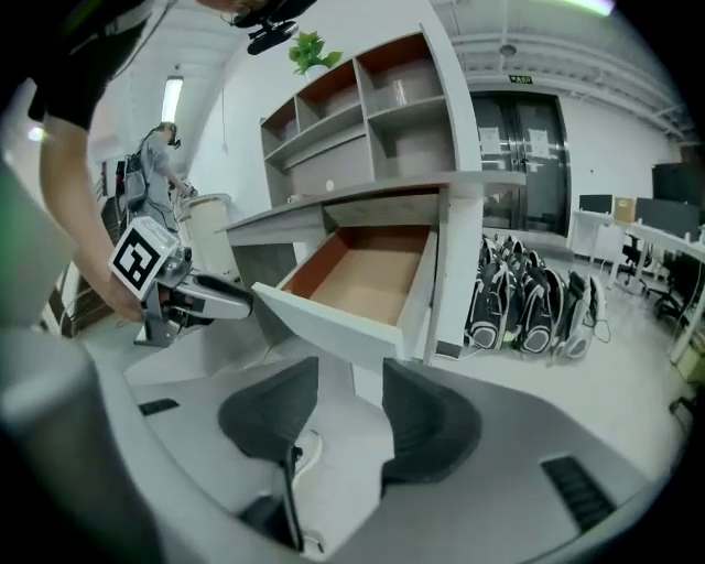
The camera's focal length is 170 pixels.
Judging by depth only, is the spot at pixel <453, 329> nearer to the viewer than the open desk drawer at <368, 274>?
No.
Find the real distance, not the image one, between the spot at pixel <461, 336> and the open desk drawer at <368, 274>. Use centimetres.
63.0 centimetres.
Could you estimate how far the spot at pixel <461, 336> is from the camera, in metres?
0.631 metres.
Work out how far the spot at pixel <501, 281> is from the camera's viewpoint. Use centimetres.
58.5 centimetres.
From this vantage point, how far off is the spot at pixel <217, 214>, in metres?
1.066 metres.
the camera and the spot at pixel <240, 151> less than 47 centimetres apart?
No.
